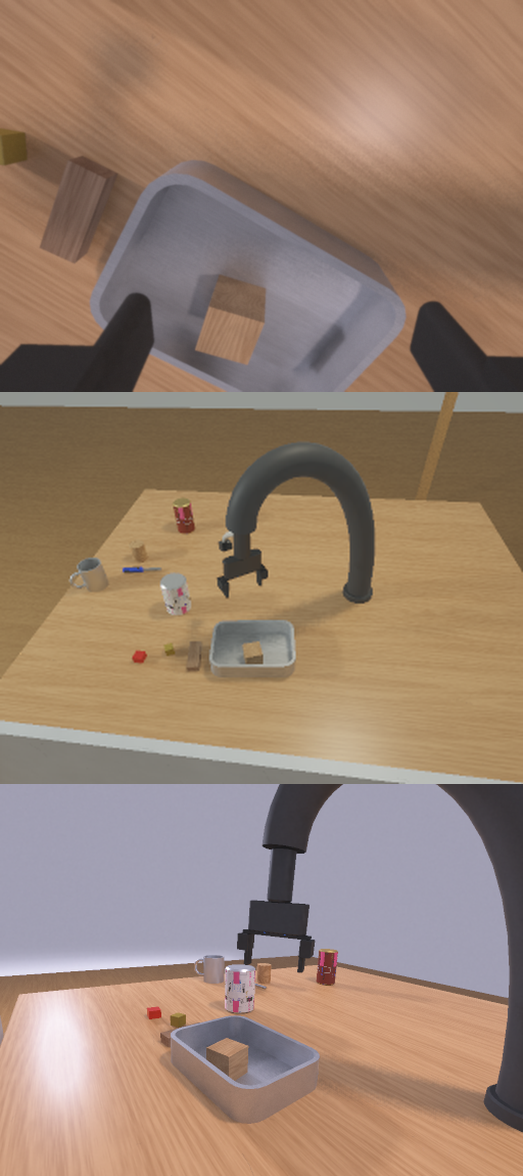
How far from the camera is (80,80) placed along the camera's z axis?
22.3 centimetres

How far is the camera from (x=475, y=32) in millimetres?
204

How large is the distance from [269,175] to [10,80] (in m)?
0.210

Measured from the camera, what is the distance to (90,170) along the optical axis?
0.227 metres

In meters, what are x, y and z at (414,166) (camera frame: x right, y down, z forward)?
(0.120, -0.023, 0.233)

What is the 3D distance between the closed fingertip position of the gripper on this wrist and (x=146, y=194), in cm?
13.9

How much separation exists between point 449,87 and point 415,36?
0.145 ft

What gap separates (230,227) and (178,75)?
125 millimetres

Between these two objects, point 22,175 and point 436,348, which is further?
point 22,175

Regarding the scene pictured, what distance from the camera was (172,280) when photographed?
10.64 inches

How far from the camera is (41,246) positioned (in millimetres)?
248

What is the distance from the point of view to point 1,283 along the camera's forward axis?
0.282 meters

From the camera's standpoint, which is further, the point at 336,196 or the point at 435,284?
the point at 435,284

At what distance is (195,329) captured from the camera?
0.912 ft

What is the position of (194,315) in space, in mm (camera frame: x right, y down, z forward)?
(-64, 113, 281)

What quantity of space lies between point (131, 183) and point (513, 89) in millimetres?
299

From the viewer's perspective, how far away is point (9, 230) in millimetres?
264

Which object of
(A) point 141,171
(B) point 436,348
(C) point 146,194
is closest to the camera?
(B) point 436,348

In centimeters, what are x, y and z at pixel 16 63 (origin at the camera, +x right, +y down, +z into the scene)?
(-18.3, -9.9, 22.1)

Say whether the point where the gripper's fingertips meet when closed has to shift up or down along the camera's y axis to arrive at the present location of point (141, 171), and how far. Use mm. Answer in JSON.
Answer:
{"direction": "up", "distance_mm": 63}

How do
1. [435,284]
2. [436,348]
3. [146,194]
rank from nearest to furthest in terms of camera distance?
[436,348] < [146,194] < [435,284]

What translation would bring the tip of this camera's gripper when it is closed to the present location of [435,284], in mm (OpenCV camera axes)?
(148, 36, 166)

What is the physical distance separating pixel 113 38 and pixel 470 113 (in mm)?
267

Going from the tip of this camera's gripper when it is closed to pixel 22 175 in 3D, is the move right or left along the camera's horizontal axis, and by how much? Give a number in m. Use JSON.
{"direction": "left", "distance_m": 0.207}

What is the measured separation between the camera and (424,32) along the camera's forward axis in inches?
8.06

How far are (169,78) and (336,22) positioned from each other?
12.6cm
